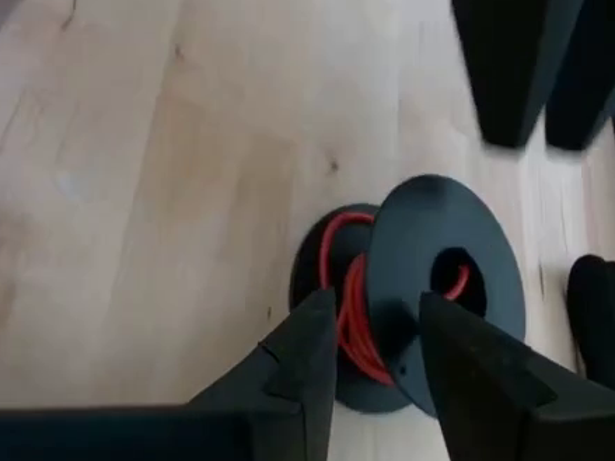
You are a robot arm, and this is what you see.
Question: Between the point at (500, 58) and the point at (418, 196), what's the distance? Answer in centimetres. Number only.
Answer: 3.9

Question: If I drew a straight line from the point at (44, 196) to the point at (229, 213), how long would it be? Answer in centimetres. Number only.
Answer: 4.3

Question: How far into the scene is the point at (9, 367), counting from the camera? Answer in centimetres. Number only.
Answer: 9.0

Question: How far off is the point at (500, 58) from whoever took this picture? Answer in centimetres. Number only.
Answer: 10.2

Question: How far off is the point at (229, 213) from whoever took this picture? Answer in centimetres. Number only.
Answer: 12.5

Question: What's the distance to the point at (44, 196) from the camera position? Answer in centimetres. Number only.
Answer: 10.0

